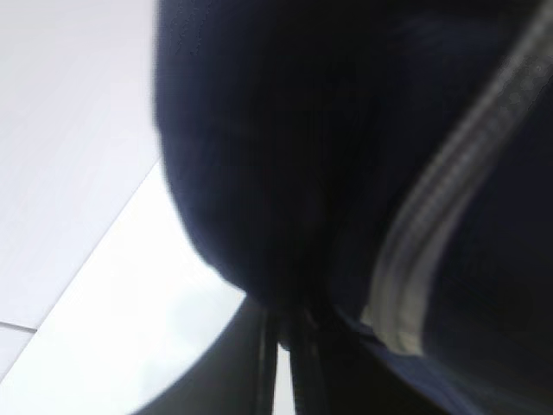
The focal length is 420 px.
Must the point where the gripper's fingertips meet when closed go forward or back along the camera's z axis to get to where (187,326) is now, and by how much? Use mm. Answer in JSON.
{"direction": "forward", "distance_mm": 211}

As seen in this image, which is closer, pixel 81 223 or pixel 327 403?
pixel 327 403

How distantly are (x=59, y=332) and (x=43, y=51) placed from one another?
0.270m

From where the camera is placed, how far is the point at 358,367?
79 millimetres

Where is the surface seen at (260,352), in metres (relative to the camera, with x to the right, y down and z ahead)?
(-0.004, 0.035, 0.094)

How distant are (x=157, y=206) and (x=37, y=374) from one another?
20.1 cm

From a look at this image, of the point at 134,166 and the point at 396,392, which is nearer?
the point at 396,392

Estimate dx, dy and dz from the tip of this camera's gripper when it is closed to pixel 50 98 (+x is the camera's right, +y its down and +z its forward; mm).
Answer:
(-201, -118, 256)

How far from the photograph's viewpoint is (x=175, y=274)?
0.366m

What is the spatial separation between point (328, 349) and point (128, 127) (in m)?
0.393

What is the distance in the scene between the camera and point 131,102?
423mm

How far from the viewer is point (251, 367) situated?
0.280 ft

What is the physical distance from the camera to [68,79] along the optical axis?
1.243 ft

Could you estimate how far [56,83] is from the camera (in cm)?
37.4

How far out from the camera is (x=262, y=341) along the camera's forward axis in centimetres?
10.0

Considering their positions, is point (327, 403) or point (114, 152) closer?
point (327, 403)

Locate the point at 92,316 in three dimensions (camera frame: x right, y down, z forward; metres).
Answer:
(-0.177, 0.118, 0.410)

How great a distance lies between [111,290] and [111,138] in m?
0.148

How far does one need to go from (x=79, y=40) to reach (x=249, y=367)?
369 millimetres

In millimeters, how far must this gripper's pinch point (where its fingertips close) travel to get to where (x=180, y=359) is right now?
232

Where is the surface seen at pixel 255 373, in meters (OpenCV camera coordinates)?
(-0.004, 0.038, 0.089)

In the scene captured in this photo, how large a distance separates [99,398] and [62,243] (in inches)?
6.38

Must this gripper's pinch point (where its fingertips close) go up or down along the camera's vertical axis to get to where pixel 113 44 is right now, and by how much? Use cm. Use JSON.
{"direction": "up", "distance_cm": 17.1}

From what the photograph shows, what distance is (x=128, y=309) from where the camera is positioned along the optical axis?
0.383 metres

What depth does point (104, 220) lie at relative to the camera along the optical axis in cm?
45.6
